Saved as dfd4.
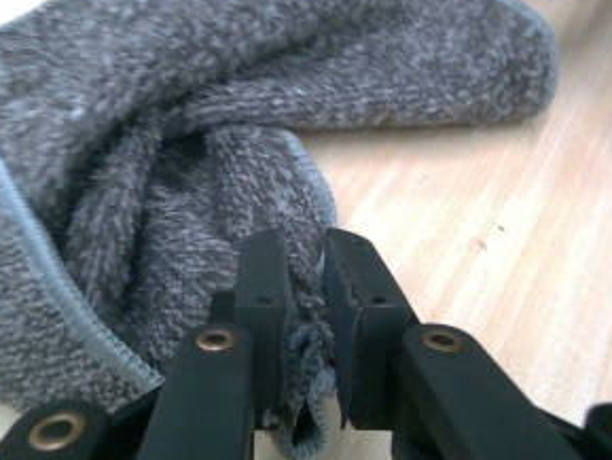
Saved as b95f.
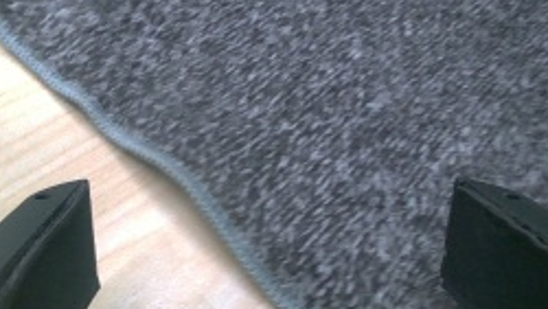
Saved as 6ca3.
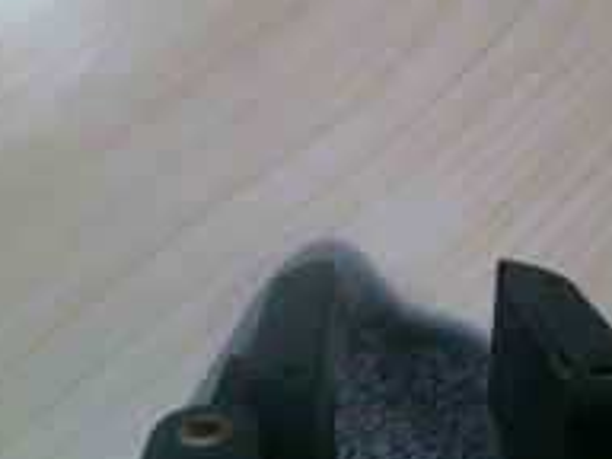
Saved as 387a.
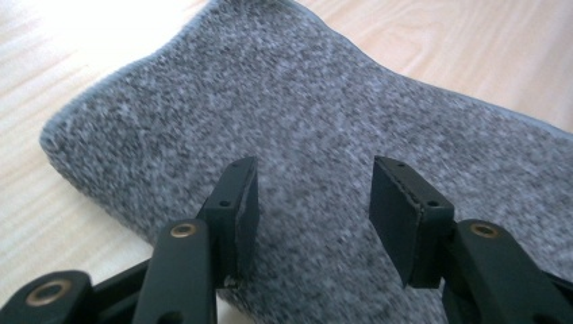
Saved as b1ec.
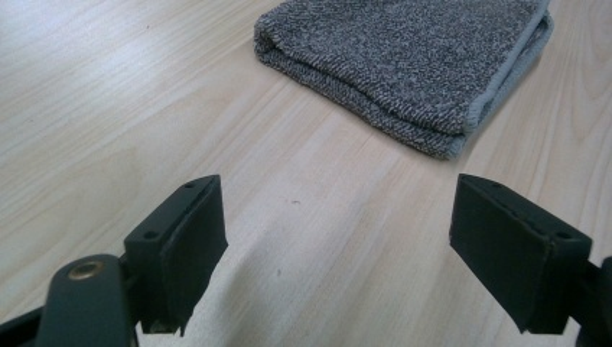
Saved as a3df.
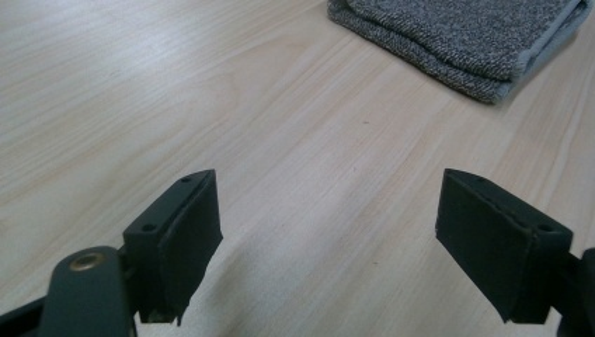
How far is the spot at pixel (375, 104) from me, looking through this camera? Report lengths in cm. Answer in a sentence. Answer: From the look of it, the spot at pixel (375, 104) is 17.5 centimeters from the camera.
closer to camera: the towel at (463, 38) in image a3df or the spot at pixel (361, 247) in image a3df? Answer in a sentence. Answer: Comparing the towel at (463, 38) in image a3df and the spot at pixel (361, 247) in image a3df, the smaller distance from the camera belongs to the spot at pixel (361, 247) in image a3df.
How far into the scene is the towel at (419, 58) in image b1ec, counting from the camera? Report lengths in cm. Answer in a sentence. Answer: The estimated depth of the towel at (419, 58) in image b1ec from the camera is 17.4 centimeters.
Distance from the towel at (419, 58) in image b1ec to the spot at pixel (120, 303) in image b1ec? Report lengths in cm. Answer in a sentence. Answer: The actual distance between the spot at pixel (120, 303) in image b1ec and the towel at (419, 58) in image b1ec is close to 17.6 centimeters.
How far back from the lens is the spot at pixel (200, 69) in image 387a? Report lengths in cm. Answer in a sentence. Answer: The spot at pixel (200, 69) in image 387a is at a depth of 14.7 centimeters.
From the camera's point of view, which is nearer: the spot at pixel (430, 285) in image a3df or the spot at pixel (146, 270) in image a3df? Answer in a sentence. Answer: Between the spot at pixel (430, 285) in image a3df and the spot at pixel (146, 270) in image a3df, the one more in the foreground is the spot at pixel (146, 270) in image a3df.
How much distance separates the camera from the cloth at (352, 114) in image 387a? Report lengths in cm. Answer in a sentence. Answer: From the look of it, the cloth at (352, 114) in image 387a is 14.9 centimeters from the camera.
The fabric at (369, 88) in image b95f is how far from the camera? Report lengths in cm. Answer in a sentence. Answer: In camera coordinates, the fabric at (369, 88) in image b95f has a depth of 17.6 centimeters.
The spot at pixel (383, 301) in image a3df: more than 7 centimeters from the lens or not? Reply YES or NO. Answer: YES
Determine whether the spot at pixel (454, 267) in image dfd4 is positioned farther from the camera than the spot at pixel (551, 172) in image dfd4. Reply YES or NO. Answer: NO
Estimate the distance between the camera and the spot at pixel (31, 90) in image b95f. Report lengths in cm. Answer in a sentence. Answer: The scene depth at the spot at pixel (31, 90) in image b95f is 14.5 centimeters.
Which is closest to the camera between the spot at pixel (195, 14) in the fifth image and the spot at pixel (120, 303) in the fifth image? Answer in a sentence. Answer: Depth-wise, of the spot at pixel (195, 14) in the fifth image and the spot at pixel (120, 303) in the fifth image, the nearer is the spot at pixel (120, 303) in the fifth image.
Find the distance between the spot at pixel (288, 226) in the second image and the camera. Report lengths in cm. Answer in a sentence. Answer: Relative to the camera, the spot at pixel (288, 226) in the second image sits at a depth of 13.7 centimeters.
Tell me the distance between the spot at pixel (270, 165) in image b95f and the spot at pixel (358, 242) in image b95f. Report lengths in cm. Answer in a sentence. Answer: The segment joining the spot at pixel (270, 165) in image b95f and the spot at pixel (358, 242) in image b95f has a length of 3.5 centimeters.
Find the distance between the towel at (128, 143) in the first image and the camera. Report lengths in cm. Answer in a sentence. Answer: The towel at (128, 143) in the first image lies at roughly 15.0 centimeters from the camera.
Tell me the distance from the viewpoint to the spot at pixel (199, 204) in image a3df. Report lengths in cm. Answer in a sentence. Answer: The picture puts the spot at pixel (199, 204) in image a3df at a depth of 8.3 centimeters.
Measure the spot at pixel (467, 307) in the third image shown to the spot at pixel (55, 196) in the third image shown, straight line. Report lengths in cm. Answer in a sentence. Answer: The spot at pixel (55, 196) in the third image shown lies at a distance from the spot at pixel (467, 307) in the third image shown of about 10.6 centimeters.
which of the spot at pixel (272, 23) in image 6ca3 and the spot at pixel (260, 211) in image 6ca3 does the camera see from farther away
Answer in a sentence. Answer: Of the two, the spot at pixel (272, 23) in image 6ca3 and the spot at pixel (260, 211) in image 6ca3, the farther is the spot at pixel (272, 23) in image 6ca3.
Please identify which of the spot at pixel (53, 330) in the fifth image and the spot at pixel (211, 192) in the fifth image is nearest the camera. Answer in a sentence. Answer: Between the spot at pixel (211, 192) in the fifth image and the spot at pixel (53, 330) in the fifth image, the nearer to the camera turns out to be the spot at pixel (53, 330) in the fifth image.
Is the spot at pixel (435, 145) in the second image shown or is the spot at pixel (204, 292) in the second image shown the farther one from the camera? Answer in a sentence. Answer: For the spot at pixel (435, 145) in the second image shown versus the spot at pixel (204, 292) in the second image shown, the deeper object is the spot at pixel (435, 145) in the second image shown.
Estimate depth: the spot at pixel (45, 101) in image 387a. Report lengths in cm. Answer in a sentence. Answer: The picture puts the spot at pixel (45, 101) in image 387a at a depth of 14.4 centimeters.
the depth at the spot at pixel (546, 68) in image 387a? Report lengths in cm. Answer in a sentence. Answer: The range from the camera to the spot at pixel (546, 68) in image 387a is 19.3 centimeters.
